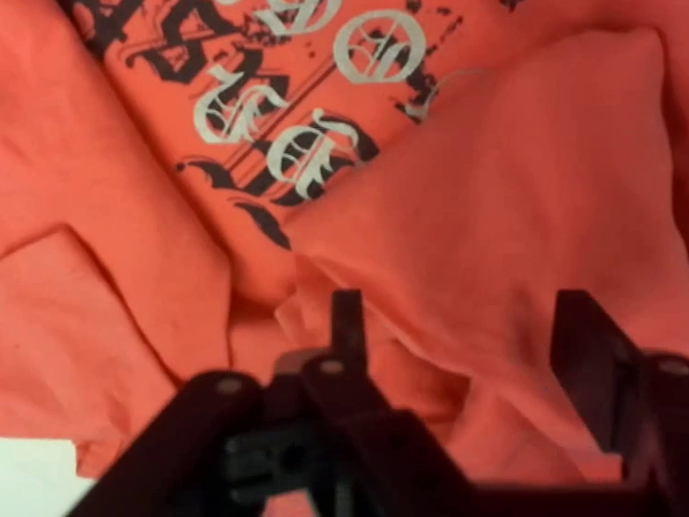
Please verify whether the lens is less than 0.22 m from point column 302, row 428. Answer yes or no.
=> yes
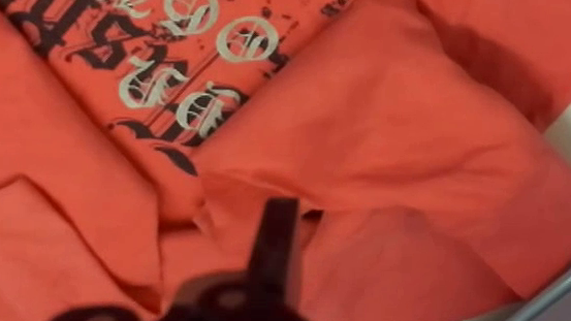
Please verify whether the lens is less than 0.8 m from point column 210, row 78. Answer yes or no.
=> yes
